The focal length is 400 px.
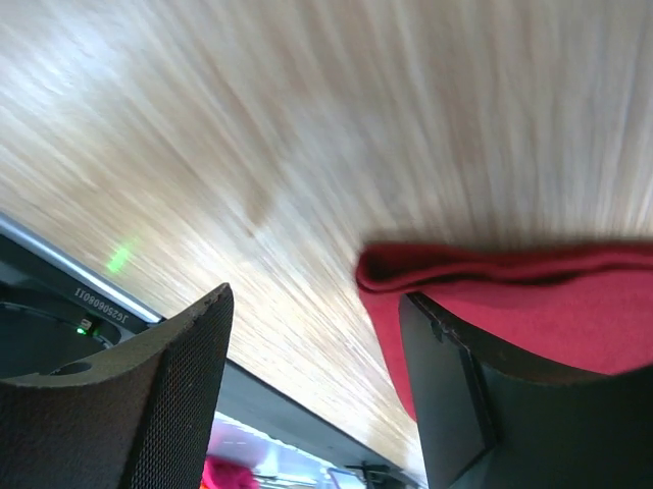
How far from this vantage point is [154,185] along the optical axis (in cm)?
12.8

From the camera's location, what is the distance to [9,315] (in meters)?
0.193

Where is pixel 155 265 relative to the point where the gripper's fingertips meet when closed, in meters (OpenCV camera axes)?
(-0.072, -0.010, 0.025)

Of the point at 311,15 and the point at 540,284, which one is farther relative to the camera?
the point at 540,284

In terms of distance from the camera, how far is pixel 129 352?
0.085 metres

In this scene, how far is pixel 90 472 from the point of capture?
0.061 meters

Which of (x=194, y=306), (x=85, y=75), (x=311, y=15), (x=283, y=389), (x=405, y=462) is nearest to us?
(x=311, y=15)

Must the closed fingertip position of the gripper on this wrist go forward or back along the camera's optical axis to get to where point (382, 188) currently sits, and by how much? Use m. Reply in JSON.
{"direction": "back", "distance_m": 0.037}

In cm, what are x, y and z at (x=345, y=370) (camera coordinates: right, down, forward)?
(1.1, 7.7, 24.9)

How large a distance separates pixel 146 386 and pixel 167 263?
10.5 centimetres

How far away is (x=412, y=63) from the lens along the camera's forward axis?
81 millimetres

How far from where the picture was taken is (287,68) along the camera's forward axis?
0.087 meters

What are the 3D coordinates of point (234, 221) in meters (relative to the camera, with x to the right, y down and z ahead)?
(-0.032, -0.009, 0.137)

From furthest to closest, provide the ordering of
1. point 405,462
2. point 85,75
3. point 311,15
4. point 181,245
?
point 405,462, point 181,245, point 85,75, point 311,15

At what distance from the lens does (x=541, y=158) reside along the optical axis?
0.095 metres

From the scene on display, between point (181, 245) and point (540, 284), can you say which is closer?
point (540, 284)

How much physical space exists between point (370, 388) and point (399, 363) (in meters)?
0.078

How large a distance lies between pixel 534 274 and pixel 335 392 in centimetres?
20.2

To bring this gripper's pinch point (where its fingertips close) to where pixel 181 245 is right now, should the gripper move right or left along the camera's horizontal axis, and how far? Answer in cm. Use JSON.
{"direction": "left", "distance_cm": 5.4}

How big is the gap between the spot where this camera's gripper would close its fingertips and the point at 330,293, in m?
0.020

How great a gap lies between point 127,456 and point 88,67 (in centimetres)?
8.6

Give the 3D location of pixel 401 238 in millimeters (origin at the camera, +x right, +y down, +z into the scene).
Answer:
(24, -3, 130)

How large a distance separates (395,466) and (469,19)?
0.597 meters

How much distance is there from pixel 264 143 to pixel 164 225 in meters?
0.063

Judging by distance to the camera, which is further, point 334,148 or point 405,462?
point 405,462

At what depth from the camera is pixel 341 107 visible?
93 mm

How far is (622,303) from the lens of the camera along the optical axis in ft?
0.444
